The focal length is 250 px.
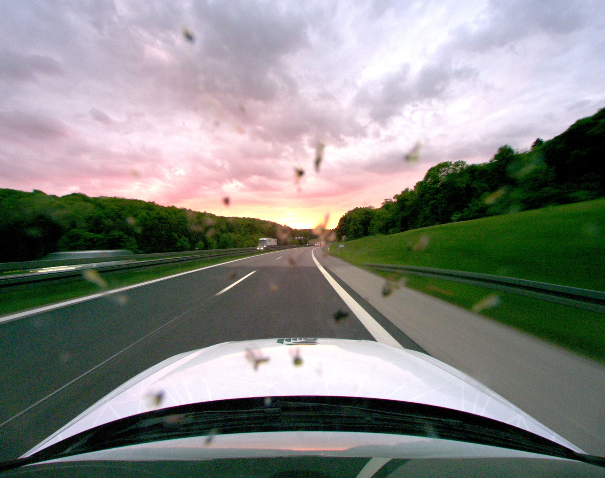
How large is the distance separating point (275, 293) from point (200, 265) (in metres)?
11.8

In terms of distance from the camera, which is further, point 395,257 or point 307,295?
point 395,257

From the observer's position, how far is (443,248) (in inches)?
496

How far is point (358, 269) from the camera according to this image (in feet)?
49.4

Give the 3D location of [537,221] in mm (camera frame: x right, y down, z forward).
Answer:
(9010, -643, 10027)

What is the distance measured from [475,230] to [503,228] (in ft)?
5.31

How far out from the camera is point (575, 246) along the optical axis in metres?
7.20

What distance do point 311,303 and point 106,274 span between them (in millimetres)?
8167

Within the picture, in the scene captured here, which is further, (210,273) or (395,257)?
(395,257)

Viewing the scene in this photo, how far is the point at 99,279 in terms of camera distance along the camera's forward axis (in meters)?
8.88

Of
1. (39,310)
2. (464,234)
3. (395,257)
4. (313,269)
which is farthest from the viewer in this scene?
(395,257)

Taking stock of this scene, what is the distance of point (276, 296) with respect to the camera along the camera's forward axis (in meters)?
7.47

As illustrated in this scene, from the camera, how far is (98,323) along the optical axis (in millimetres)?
5026

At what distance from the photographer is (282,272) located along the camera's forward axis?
1377cm

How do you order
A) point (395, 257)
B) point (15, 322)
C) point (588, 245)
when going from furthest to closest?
point (395, 257)
point (588, 245)
point (15, 322)

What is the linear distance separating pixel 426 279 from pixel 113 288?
1105cm

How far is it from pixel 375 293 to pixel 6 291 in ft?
31.8

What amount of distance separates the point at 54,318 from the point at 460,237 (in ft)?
51.2

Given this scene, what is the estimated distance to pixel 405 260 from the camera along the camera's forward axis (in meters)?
15.4

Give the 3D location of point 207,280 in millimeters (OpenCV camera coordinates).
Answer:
(-4297, 1846, 11208)

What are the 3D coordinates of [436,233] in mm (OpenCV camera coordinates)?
(8378, -297, 16137)

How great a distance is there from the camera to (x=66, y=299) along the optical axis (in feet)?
23.6
